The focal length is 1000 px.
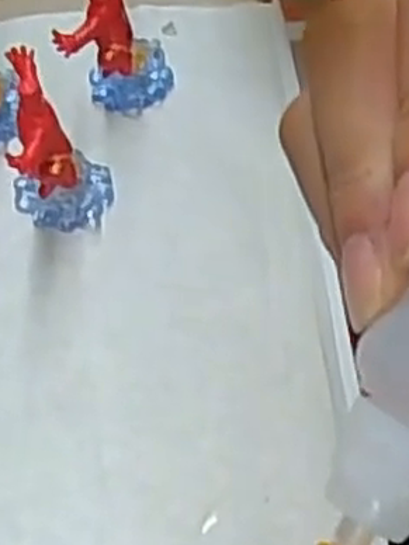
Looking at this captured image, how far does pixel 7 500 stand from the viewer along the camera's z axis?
0.267 m

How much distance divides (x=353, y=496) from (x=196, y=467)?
129 millimetres

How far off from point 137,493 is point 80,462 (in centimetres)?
1.8

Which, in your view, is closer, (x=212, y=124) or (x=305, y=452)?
(x=305, y=452)

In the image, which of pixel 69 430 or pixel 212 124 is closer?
pixel 69 430

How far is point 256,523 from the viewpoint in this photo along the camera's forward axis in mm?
257

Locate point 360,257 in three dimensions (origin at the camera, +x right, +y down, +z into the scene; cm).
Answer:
(2.3, -0.2, 14.8)

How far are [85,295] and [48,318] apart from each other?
1.3 centimetres

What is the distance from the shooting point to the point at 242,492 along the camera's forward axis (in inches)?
10.36

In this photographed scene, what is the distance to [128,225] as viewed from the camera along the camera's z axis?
0.324 meters

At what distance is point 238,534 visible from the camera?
0.840 feet

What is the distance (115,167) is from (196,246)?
0.156 ft

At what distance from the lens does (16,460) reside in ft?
0.897

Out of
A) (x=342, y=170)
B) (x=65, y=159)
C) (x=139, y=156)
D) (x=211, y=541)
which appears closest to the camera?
(x=342, y=170)

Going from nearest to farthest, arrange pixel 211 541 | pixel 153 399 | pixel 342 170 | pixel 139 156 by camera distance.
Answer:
pixel 342 170 < pixel 211 541 < pixel 153 399 < pixel 139 156

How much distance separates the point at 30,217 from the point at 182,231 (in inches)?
2.09

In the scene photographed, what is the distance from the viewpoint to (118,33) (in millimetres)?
347

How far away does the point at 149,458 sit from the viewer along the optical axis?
0.271 m

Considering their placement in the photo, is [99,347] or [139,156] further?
[139,156]

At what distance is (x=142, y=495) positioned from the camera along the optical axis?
265 mm

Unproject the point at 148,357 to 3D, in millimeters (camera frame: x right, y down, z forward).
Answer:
(-16, 24, 289)

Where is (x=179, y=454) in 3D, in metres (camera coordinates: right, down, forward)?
(-0.007, 0.047, 0.271)

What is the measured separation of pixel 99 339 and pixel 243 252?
5.2 centimetres
